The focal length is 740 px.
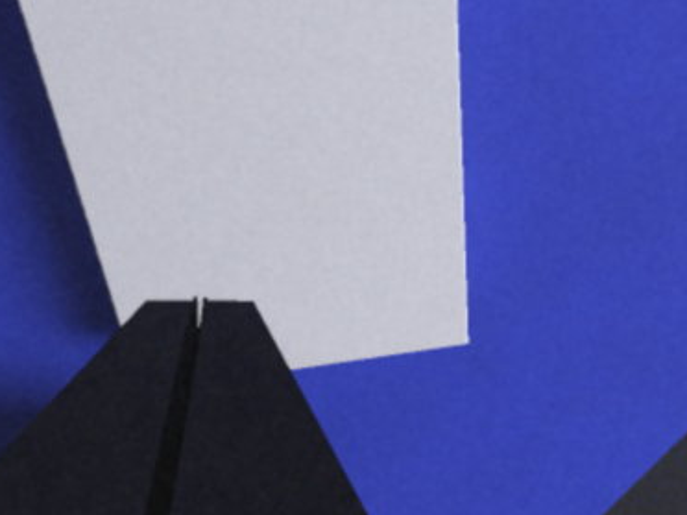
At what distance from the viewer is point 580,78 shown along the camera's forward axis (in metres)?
0.266

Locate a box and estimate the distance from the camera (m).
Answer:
(259, 63), 0.215 m

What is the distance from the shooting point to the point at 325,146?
0.764 feet

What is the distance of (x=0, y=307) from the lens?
0.940ft

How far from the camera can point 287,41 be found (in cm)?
21.2

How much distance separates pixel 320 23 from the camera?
0.211 metres

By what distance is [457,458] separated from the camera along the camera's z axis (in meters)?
0.364

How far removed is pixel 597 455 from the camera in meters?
0.374
